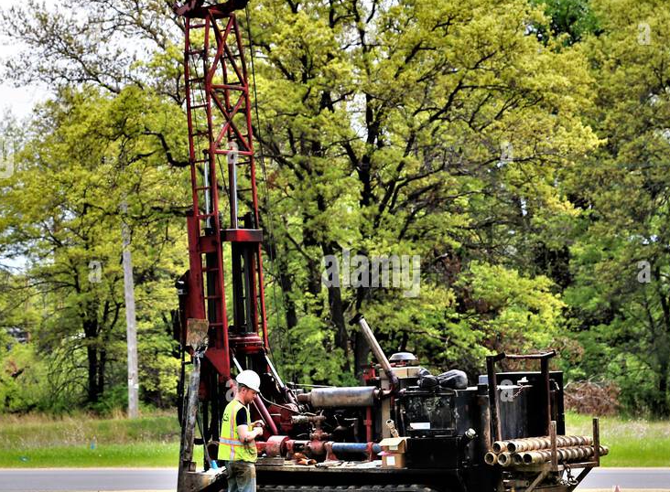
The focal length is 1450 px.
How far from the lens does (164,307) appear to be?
52308 mm

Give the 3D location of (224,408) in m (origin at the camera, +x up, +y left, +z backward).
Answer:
(-2.25, 1.53, -20.04)

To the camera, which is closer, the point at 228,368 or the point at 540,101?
the point at 228,368

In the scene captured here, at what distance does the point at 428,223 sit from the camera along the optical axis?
38.8 m

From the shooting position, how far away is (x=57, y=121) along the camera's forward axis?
52.0m

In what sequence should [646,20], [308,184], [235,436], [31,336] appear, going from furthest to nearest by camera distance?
[31,336]
[646,20]
[308,184]
[235,436]

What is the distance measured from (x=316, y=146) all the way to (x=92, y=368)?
19.8 m

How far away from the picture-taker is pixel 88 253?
164 feet

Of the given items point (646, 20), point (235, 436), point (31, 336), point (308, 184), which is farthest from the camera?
point (31, 336)

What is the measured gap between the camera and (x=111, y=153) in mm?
39987

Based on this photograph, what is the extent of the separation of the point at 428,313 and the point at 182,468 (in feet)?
63.6

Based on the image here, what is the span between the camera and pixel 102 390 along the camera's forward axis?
54908mm

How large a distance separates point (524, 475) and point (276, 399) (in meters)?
4.43

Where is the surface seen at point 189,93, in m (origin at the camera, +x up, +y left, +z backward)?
(2.18, 2.09, -20.94)

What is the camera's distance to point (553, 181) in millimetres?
47588

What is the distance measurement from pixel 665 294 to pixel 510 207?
9.25m

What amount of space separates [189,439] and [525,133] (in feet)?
69.9

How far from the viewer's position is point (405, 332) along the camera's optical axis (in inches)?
1515

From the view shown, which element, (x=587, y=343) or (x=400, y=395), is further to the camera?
(x=587, y=343)

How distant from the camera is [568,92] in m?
41.7

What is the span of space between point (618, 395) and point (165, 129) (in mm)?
17887

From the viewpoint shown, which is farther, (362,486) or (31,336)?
(31,336)

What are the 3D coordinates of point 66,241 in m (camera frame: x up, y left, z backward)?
(0.14, 9.89, -53.70)
